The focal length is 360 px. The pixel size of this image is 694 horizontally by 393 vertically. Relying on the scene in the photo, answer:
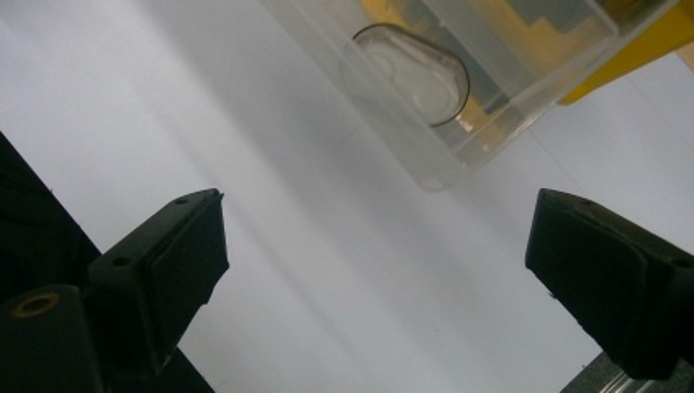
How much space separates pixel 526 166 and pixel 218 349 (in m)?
0.303

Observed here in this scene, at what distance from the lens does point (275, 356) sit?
0.292 meters

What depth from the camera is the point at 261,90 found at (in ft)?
0.997

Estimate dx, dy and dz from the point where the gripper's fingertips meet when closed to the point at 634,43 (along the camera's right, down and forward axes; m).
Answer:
(0.110, -0.070, 0.034)

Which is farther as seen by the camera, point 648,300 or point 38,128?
point 38,128

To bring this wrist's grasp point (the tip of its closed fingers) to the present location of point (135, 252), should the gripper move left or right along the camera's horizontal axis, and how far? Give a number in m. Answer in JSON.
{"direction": "left", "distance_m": 0.048}

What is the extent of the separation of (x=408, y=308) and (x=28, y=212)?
38.9 cm

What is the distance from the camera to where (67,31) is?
29.9 centimetres

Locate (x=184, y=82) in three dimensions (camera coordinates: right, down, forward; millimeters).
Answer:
(-138, -97, 301)

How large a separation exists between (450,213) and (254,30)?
0.231 m

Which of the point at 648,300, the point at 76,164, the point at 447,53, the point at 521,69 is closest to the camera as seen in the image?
the point at 648,300

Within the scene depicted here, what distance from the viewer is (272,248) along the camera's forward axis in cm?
29.7

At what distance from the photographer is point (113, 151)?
0.295 meters

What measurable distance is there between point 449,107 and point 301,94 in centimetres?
12.5

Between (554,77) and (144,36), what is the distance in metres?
0.313

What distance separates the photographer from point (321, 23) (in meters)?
0.309

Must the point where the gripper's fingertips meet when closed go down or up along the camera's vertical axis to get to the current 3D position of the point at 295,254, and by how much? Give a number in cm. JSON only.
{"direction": "down", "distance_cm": 4.2}

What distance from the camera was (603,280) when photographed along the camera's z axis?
0.074 m

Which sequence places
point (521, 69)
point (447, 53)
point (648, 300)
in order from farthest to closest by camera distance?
point (447, 53)
point (521, 69)
point (648, 300)

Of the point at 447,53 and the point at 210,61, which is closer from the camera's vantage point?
the point at 447,53

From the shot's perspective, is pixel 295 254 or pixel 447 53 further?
pixel 295 254

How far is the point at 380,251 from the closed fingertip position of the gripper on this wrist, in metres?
0.193

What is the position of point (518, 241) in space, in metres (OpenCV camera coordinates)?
(0.148, 0.039, 0.305)

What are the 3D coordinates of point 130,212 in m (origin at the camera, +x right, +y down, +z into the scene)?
(-0.179, 0.013, 0.293)

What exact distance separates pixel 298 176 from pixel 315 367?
15.9 cm

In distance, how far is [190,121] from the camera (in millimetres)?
300

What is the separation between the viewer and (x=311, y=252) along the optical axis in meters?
0.298
